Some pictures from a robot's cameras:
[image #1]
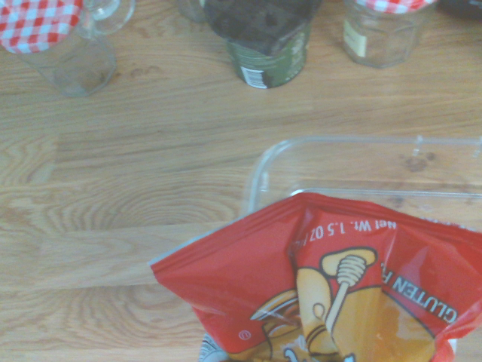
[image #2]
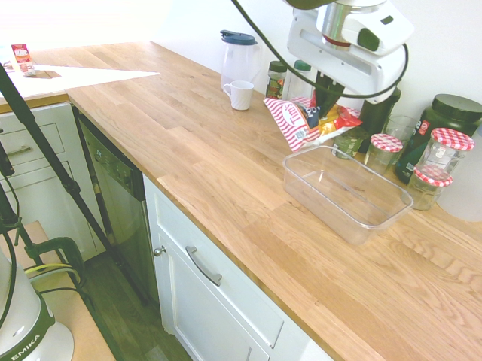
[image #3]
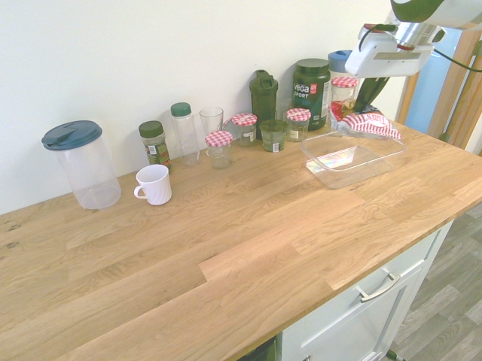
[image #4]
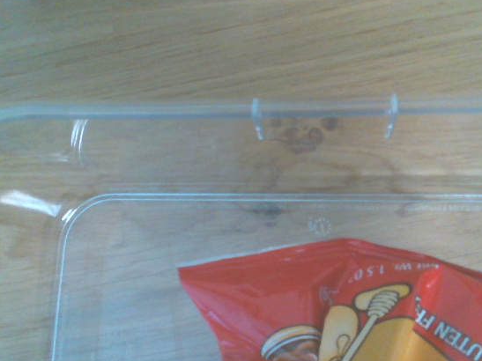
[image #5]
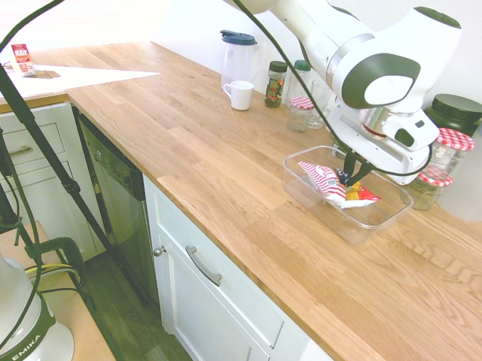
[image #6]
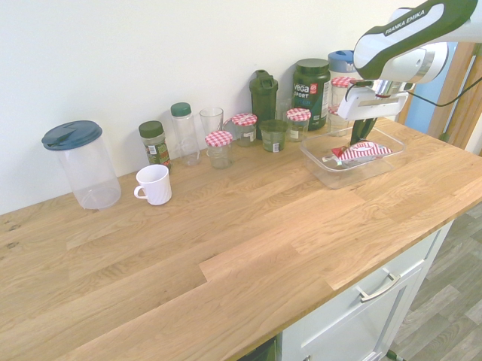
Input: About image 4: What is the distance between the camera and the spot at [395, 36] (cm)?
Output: Around 23.6 cm.
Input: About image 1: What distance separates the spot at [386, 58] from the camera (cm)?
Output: Looks like 40.6 cm.
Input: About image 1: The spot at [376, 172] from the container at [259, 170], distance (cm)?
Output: About 10.0 cm, straight-line.
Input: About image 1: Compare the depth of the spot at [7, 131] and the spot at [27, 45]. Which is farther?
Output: That's the spot at [7, 131].
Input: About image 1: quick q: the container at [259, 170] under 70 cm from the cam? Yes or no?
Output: yes
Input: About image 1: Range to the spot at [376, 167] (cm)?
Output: Maybe 38.9 cm.
